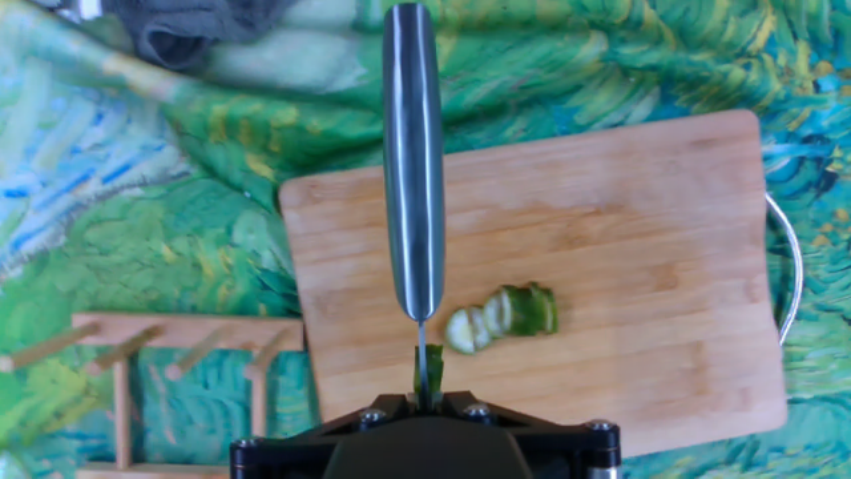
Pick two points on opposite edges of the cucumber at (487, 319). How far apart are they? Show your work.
True size ≈ 7.9 cm
Opposite edges: (444, 331), (554, 302)
Size in the image = sqrt((554 - 444)^2 + (331 - 302)^2) = 114 px
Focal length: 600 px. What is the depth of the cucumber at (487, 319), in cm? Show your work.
Distance from the camera = focal length * true size / size in the image = 600 * 7.9 / 114 = 41.6 cm
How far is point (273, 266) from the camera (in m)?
0.430
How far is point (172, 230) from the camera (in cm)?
42.0
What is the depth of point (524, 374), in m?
0.431
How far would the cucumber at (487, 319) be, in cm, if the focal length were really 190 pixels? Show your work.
Distance from the camera = focal length * true size / size in the image = 190 * 7.9 / 114 = 13.2 cm
